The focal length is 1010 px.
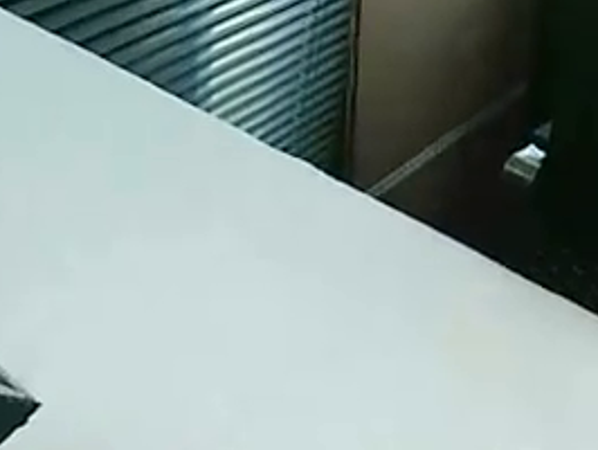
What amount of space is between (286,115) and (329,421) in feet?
2.787

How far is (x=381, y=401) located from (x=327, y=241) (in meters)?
0.111

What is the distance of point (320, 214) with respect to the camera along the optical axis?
21.61 inches

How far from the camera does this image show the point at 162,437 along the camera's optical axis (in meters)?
0.422

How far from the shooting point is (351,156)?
4.508 ft

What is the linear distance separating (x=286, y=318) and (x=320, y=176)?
119 mm

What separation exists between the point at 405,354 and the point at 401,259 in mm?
68

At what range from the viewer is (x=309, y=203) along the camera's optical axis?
55.5cm

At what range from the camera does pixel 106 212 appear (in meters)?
0.535

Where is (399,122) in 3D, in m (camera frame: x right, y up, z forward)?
(0.133, 0.135, 1.372)

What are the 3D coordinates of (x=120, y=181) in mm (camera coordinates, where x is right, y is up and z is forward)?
(-97, 23, 557)

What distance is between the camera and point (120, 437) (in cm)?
42.0

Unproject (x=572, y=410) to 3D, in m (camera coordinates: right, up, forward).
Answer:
(0.124, -0.084, 0.454)

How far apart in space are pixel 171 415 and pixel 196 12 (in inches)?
27.33

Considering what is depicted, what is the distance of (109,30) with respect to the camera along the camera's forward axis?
97.7 cm

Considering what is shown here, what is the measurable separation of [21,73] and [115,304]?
0.212 metres

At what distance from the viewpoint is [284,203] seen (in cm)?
55.3

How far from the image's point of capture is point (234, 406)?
43.9 cm
